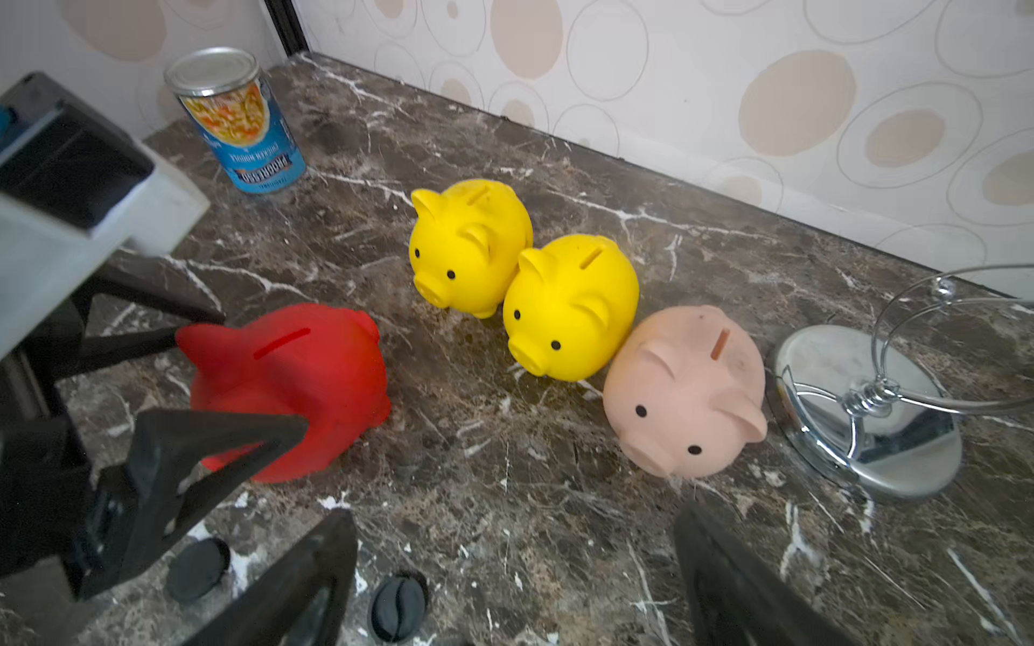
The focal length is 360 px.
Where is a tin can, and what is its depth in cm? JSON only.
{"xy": [237, 120], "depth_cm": 36.8}
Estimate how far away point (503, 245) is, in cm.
29.4
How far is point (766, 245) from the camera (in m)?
0.429
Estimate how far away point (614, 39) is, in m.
0.443
